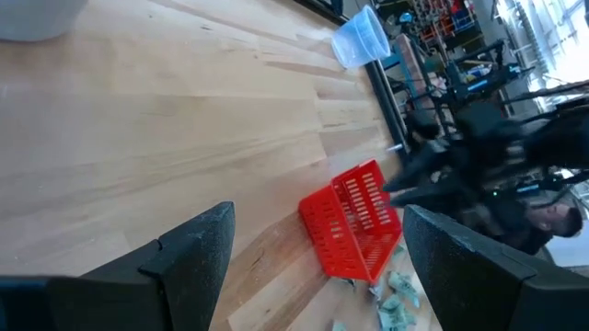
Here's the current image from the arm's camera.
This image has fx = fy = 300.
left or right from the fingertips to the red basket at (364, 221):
Right.
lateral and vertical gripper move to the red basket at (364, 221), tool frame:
8.6 centimeters right; 16.1 centimeters down.
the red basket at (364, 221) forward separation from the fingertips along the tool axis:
27.9 centimeters.
